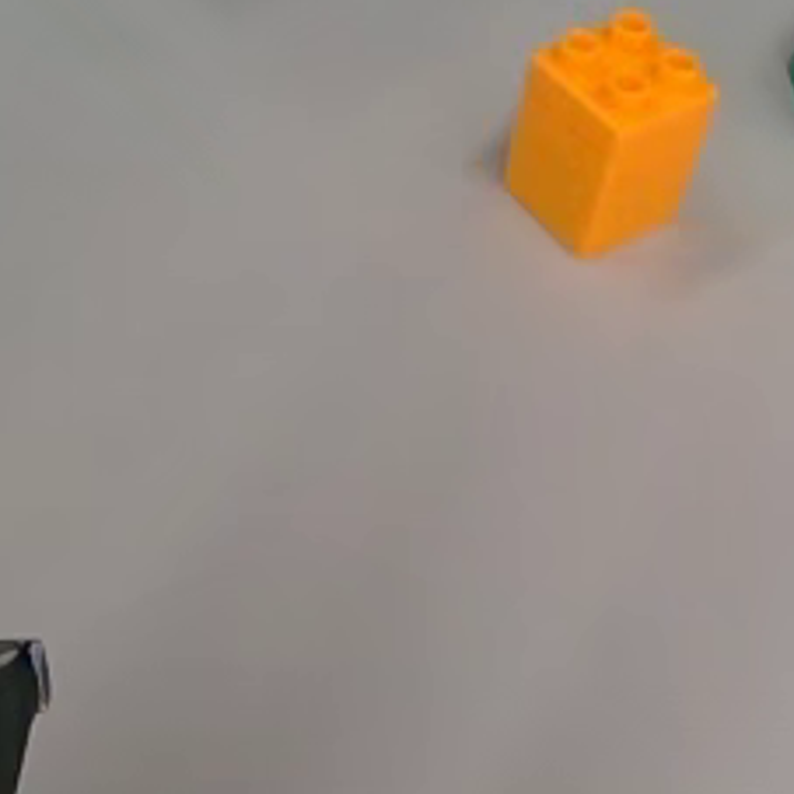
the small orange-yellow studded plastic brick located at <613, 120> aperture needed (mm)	40
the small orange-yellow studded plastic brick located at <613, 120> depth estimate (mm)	285
